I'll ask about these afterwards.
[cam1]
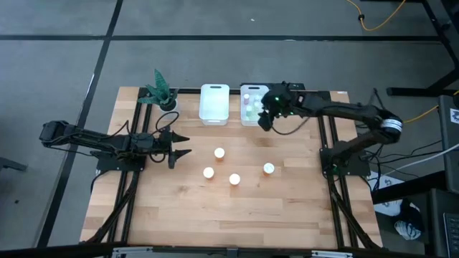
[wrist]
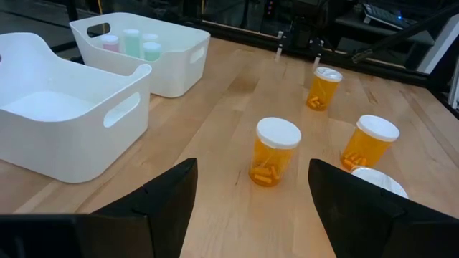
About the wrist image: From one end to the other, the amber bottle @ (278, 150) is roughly 7.8 cm.
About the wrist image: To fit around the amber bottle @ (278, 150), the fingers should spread 4.0 cm.
